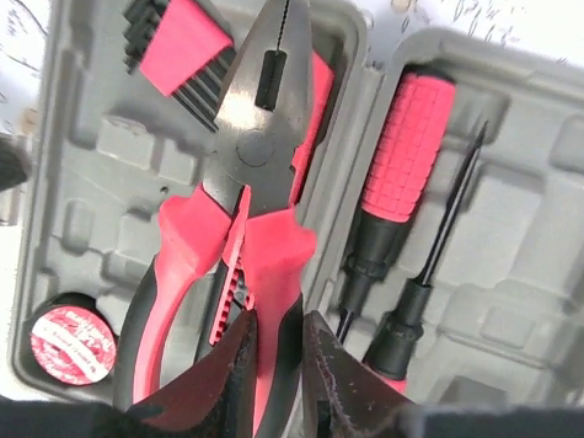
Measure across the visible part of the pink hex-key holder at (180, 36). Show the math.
Real span ≈ 3.5 cm
Edges: (156, 87), (209, 17)
Apparent span = √((209 − 156)² + (87 − 17)²) = 88 px
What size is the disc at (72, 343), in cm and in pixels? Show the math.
Real span ≈ 4.3 cm
Edges: (49, 306), (97, 383)
Apparent span = √((97 − 49)² + (383 − 306)²) = 91 px
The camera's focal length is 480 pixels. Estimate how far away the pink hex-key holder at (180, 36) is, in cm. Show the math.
Distance = focal length × real span / apparent span = 480 × 3.5 / 88 = 19.1 cm
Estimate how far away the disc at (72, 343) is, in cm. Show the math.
Distance = focal length × real span / apparent span = 480 × 4.3 / 91 = 22.7 cm
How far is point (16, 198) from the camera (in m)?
0.215
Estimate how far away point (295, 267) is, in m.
0.136
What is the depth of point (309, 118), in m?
0.128
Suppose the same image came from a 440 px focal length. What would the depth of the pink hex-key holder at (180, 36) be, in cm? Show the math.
Distance = focal length × real span / apparent span = 440 × 3.5 / 88 = 17.5 cm
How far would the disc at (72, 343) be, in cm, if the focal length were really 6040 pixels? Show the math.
Distance = focal length × real span / apparent span = 6040 × 4.3 / 91 = 285.4 cm
